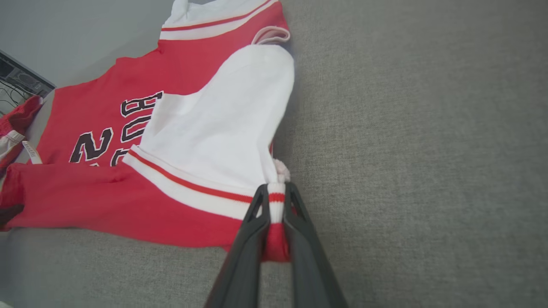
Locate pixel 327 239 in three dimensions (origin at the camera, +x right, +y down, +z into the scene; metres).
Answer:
(0.027, 0.036, 0.109)

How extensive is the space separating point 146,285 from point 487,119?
225 millimetres

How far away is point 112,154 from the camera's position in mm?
209

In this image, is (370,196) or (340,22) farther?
(340,22)

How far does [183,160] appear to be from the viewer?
151 mm

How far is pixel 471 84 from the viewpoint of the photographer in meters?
0.114

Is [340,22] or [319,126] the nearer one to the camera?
[319,126]

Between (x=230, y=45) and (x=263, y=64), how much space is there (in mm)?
83

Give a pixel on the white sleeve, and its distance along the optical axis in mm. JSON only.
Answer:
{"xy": [222, 120], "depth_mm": 142}

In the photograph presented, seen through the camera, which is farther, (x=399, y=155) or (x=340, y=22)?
(x=340, y=22)

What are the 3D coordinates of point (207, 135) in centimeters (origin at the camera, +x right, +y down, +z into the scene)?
(-4.6, -2.4, 14.6)

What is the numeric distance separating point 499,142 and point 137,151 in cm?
23.6

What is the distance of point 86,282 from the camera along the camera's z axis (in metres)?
0.167

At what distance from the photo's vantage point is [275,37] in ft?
0.572

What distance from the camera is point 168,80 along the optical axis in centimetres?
21.9

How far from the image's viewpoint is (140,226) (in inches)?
6.27

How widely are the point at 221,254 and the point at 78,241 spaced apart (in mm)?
160

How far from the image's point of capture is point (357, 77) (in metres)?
0.142
